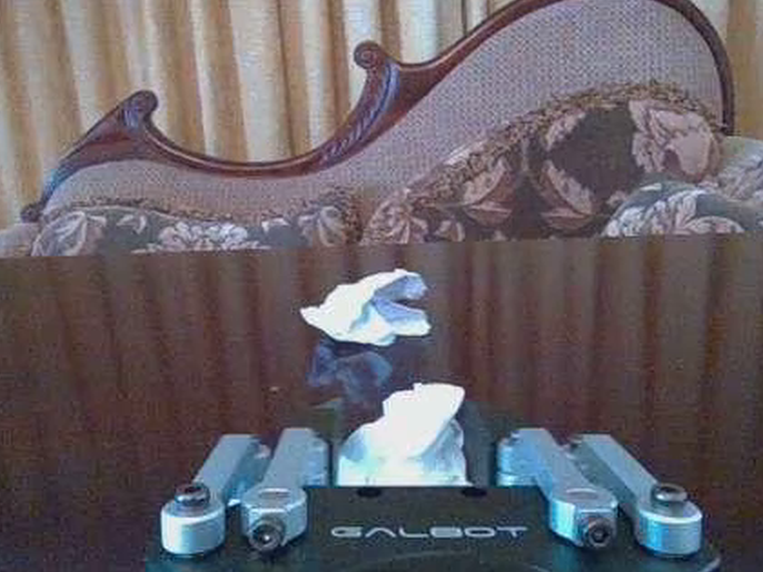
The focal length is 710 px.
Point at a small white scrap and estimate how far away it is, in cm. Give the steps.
Location: (364, 311)
Edge pixels: (358, 282), (375, 343)
Size in pixels = sqrt((375 - 358)^2 + (343 - 282)^2) = 63 px
True size ≈ 3.1 cm
Depth = focal length * true size / size in pixels = 710 * 3.1 / 63 = 34.9 cm
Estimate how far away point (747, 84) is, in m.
2.076
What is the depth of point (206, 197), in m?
1.662
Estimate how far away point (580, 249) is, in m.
0.488
